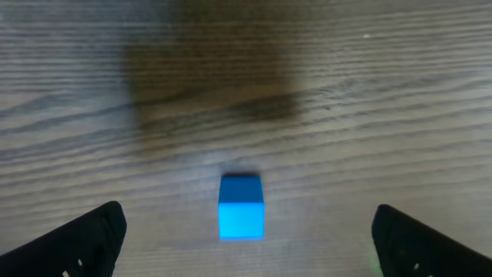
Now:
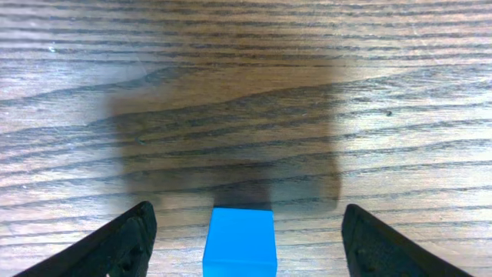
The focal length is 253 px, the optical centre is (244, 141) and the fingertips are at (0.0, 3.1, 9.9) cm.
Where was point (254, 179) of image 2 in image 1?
[247, 155]
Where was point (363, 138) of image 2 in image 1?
[314, 124]
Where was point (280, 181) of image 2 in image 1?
[265, 155]
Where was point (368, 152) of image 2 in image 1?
[318, 133]
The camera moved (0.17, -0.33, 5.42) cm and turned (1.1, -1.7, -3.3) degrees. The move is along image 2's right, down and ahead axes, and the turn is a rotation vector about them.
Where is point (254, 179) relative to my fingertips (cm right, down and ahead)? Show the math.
Match in image 1: (247, 155)
Lens distortion: small
With the camera's turn undone = (247, 155) rotated by (-1.1, 1.7, 3.3) degrees = (254, 160)
Shift in y = 160 − 179 = -19 px
Pixels from centre = 160 − 141 = 19 px
Depth = (focal length × move down − pixels from centre × move ahead) / shift = (253 × (-0.33) − 19 × 5.42) / (-19) = (-83.49 − 102.98) / (-19) = -186.47 / (-19) = 9.8 cm
Right of the camera = (x − centre x) × depth / focal length = (254 − 244) × 9.8 / 253 = 0.4 cm
Down from the camera = (y − centre y) × depth / focal length = (179 − 141) × 9.8 / 253 = 1.5 cm
From the fingertips = (right, down, depth) − fingertips = (0.4, 1.5, 9.8) − (0.0, 3.1, 9.9) = (0.4, -1.6, -0.1) cm
Is that point where the fingertips would close? maybe
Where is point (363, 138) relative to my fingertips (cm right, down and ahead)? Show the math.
Match in image 1: (314, 124)
Lens distortion: small
With the camera's turn undone = (314, 124) rotated by (-1.1, 1.7, 3.3) degrees = (323, 133)
Shift in x = 323 − 363 = -40 px
Pixels from centre = 323 − 244 = 79 px
Depth = (focal length × move right − pixels from centre × move ahead) / shift = (253 × 0.17 − 79 × 5.42) / (-40) = (43.01 − 428.18) / (-40) = -385.17 / (-40) = 9.6 cm
Right of the camera = (x − centre x) × depth / focal length = (363 − 244) × 9.6 / 253 = 4.5 cm
Down from the camera = (y − centre y) × depth / focal length = (138 − 141) × 9.6 / 253 = -0.1 cm
From the fingertips = (right, down, depth) − fingertips = (4.5, -0.1, 9.6) − (0.0, 3.1, 9.9) = (4.5, -3.2, -0.3) cm
Is that point where the fingertips would close? no
